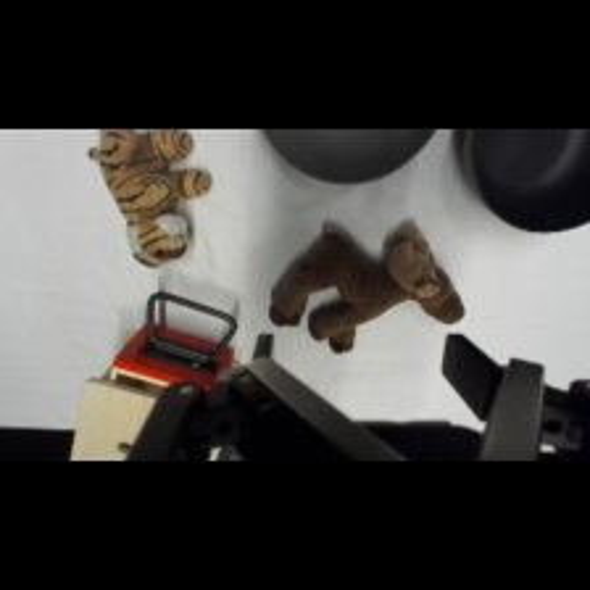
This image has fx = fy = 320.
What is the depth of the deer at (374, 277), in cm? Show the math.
Real size: about 19.1 cm
Edge pixels: (269, 306), (435, 261)
Apparent size = sqrt((435 - 269)^2 + (306 - 261)^2) = 172 px
Depth = focal length * real size / apparent size = 320 * 19.1 / 172 = 35.5 cm
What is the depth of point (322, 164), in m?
0.317
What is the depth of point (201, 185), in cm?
33.8
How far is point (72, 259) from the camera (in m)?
0.381
